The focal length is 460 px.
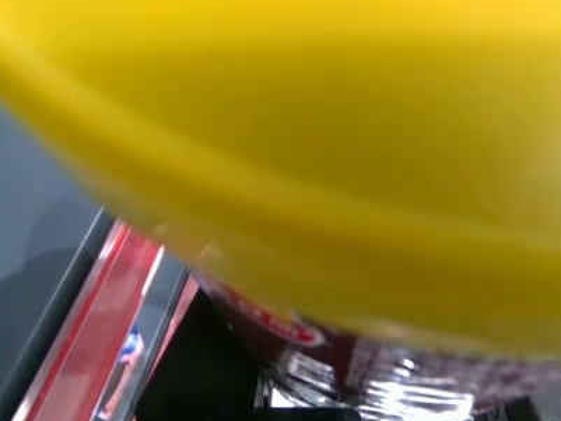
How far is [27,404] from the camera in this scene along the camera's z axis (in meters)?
0.198

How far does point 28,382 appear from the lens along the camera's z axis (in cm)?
20.2

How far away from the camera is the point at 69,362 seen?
21.3 cm

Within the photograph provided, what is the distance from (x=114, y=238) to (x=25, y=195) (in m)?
0.047

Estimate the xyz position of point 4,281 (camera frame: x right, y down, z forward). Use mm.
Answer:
(-124, 32, 218)

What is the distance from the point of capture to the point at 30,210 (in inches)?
9.38

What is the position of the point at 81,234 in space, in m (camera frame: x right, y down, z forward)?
(-0.100, 0.012, 0.241)

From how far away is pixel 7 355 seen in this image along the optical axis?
0.203 metres

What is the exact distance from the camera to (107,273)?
0.237m

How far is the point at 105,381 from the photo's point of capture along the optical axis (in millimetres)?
217

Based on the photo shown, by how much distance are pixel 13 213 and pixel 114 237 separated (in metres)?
0.047

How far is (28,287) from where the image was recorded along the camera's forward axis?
220 millimetres

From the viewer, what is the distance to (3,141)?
0.253m

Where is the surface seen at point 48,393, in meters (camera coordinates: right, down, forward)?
(-0.099, 0.079, 0.204)
